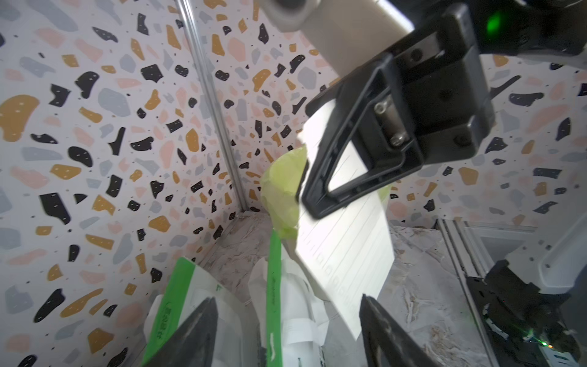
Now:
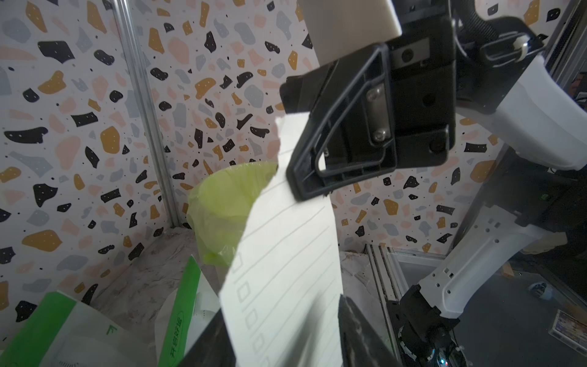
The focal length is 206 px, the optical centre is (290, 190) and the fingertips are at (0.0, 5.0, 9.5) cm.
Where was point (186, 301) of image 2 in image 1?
[276, 265]
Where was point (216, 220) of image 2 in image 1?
[288, 199]
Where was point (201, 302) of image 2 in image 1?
[286, 266]
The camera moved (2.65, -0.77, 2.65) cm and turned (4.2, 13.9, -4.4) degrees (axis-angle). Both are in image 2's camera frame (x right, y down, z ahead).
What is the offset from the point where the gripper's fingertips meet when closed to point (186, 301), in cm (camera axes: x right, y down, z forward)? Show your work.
In image 1: (276, 265)
Lens distortion: small
With the camera's turn undone = (276, 265) rotated by (-4.2, -13.9, 4.4) degrees = (216, 284)
Disparity in x = 216 - 186 = 30 px
Pixels from centre = 216 - 290 = -74 px
Depth = (focal length * move right - pixels from centre * move ahead) / disparity = (206 * 2.65 - (-74) * 2.65) / 30 = (545.9 - (-196.1)) / 30 = 742 / 30 = 24.7 cm
Right of the camera: about -12.4 cm
Down from the camera: about 12.4 cm
Offset = (right, down, depth) - fingertips = (-12.4, 12.4, 24.7) - (0.0, 5.0, 9.5) = (-12.4, 7.4, 15.2) cm
Between the fingers? no
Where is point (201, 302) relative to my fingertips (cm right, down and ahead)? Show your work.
In image 1: (286, 266)
Lens distortion: small
With the camera's turn undone = (286, 266) rotated by (-4.2, -13.9, 4.4) degrees = (227, 285)
Disparity in x = 227 - 201 = 26 px
Pixels from centre = 227 - 290 = -63 px
Depth = (focal length * move right - pixels from centre * move ahead) / disparity = (206 * 2.65 - (-63) * 2.65) / 26 = (545.9 - (-166.95)) / 26 = 712.85 / 26 = 27.4 cm
Right of the camera: about -11.7 cm
Down from the camera: about 13.8 cm
Offset = (right, down, depth) - fingertips = (-11.7, 13.8, 27.4) - (0.0, 5.0, 9.5) = (-11.7, 8.8, 17.9) cm
Between the fingers? no
